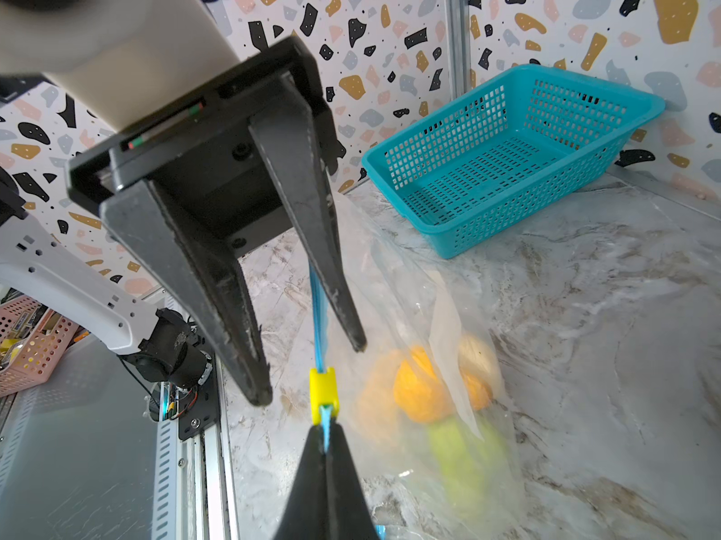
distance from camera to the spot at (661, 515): 11.5 inches
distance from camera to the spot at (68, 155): 19.6 inches
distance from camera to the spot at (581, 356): 14.9 inches
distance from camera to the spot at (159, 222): 3.5 inches
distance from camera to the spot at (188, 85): 3.9 inches
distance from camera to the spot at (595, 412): 13.6 inches
